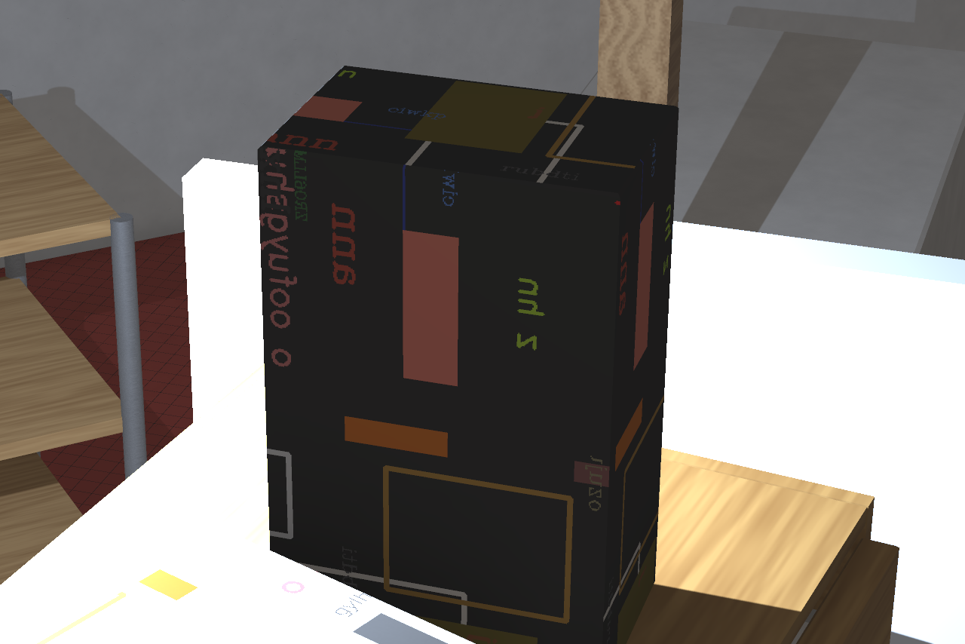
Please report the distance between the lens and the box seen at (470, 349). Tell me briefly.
The depth is 619 mm.

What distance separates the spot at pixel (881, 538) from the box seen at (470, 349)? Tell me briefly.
Close to 322 mm.

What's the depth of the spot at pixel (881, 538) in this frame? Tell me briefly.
The depth is 895 mm.

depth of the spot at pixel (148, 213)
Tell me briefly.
About 3631 mm.

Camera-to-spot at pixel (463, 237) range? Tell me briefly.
It's about 606 mm away.

